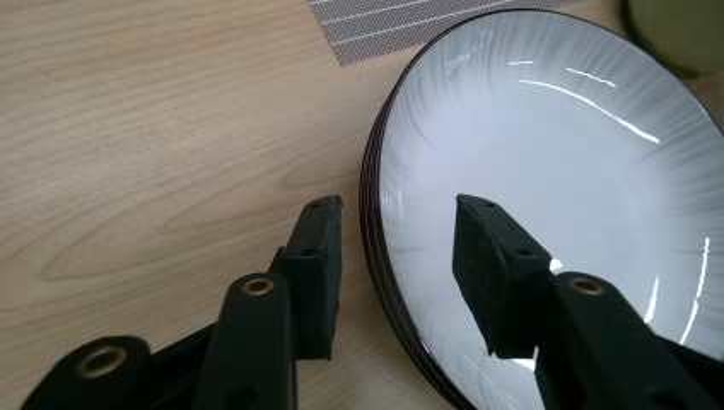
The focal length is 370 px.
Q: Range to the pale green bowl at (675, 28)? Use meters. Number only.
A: 0.211
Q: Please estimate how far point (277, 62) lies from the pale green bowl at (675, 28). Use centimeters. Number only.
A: 22.5
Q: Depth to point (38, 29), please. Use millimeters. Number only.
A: 151
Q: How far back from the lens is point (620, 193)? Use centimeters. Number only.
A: 18.6
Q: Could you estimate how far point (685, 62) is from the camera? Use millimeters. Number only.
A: 227
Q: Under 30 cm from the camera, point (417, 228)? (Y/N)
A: Y
